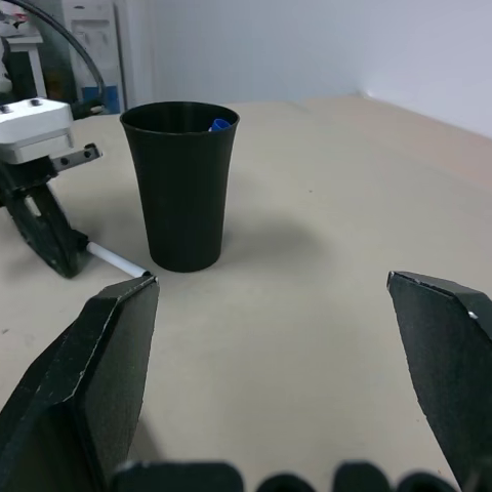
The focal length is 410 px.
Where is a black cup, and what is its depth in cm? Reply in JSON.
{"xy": [195, 174], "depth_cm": 25.0}
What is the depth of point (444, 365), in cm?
7.8
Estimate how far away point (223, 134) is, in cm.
24.6
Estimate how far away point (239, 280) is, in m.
0.293
